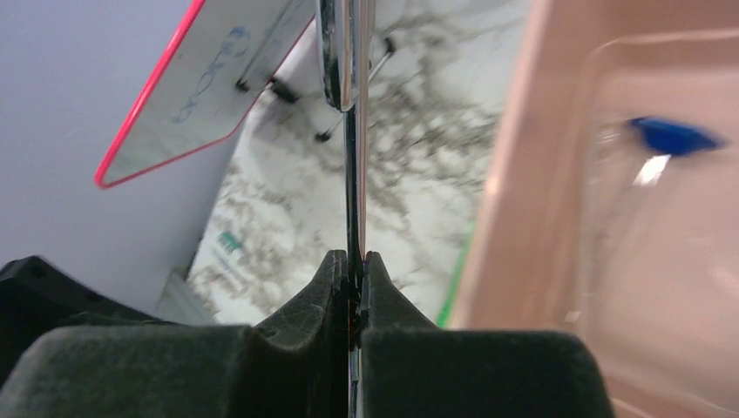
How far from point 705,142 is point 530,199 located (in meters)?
0.123

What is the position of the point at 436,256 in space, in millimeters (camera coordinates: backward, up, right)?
(-390, -46, 67)

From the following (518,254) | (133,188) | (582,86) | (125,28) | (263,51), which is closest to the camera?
(518,254)

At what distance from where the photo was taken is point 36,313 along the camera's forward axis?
8.38 inches

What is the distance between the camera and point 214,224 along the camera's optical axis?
0.642 metres

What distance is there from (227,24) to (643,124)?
0.332 meters

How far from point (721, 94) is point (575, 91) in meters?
0.102

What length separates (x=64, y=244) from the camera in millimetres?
556

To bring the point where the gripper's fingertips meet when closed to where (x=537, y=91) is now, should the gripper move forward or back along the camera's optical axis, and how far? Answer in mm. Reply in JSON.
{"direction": "forward", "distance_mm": 76}

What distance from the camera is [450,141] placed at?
0.399 metres

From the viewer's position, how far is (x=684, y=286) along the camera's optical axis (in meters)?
0.266

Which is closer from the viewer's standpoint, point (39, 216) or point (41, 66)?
point (41, 66)

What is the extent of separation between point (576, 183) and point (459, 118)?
140 millimetres

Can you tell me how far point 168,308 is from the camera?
691mm

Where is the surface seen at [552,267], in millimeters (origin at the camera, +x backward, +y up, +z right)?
(-310, -47, 149)

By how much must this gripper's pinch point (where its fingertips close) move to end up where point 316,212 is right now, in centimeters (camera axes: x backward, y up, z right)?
(-35.2, 1.8, -6.7)

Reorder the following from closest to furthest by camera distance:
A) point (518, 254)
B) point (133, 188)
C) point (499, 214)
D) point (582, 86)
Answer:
1. point (499, 214)
2. point (518, 254)
3. point (582, 86)
4. point (133, 188)

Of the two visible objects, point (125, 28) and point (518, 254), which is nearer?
point (518, 254)

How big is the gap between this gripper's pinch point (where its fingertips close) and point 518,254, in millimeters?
147

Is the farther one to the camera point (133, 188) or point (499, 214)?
point (133, 188)

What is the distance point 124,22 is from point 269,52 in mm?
221

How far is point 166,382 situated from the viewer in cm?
3.1

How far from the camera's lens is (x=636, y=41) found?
10.76 inches

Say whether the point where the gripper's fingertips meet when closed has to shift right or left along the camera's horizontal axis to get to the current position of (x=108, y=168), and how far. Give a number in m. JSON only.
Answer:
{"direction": "left", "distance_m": 0.215}

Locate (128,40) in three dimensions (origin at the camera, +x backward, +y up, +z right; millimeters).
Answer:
(-514, 235, -334)

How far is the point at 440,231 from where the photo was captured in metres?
0.391

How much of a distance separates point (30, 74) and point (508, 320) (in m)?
0.602
